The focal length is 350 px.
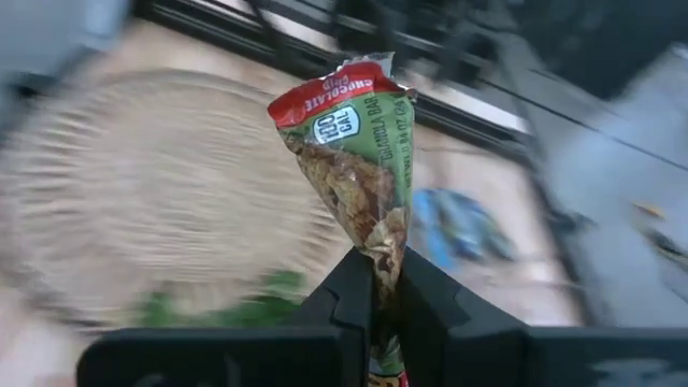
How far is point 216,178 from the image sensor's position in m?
0.410

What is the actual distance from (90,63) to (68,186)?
0.675ft

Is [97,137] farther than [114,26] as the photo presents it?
No

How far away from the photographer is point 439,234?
45.7 cm

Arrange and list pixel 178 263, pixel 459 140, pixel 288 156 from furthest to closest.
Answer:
pixel 459 140 > pixel 288 156 > pixel 178 263

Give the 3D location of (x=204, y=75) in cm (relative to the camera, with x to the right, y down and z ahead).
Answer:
(-20.8, -17.7, 51.3)

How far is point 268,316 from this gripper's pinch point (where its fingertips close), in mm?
261

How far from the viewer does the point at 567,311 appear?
1.696 feet

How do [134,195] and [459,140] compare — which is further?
[459,140]

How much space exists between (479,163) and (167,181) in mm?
529

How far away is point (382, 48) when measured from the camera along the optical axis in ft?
1.279

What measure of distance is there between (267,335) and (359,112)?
65 millimetres

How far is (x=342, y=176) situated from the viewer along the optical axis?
0.089 m

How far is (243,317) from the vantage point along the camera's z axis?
0.326m

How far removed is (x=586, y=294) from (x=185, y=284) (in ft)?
1.875

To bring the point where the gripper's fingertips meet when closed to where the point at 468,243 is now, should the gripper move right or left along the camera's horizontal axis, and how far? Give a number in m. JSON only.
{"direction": "right", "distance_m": 0.158}

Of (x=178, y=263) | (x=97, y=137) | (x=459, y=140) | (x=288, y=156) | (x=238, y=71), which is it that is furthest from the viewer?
(x=459, y=140)

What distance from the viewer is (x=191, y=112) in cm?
46.1

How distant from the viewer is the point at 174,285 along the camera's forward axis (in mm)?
319

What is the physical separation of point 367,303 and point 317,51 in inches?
25.44

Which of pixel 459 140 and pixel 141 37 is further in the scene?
pixel 459 140

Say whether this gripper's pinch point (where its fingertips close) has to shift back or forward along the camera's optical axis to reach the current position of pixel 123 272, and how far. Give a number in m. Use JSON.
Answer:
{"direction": "forward", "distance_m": 0.201}

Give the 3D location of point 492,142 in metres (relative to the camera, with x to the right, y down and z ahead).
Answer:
(0.295, -0.106, 0.699)

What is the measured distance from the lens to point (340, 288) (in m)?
0.074

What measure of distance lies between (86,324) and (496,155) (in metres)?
0.688

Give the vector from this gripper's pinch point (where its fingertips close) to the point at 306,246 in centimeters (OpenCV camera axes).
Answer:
(-5.5, 4.0, 29.0)

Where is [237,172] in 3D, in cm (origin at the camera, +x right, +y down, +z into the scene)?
(-13.3, -2.8, 42.7)
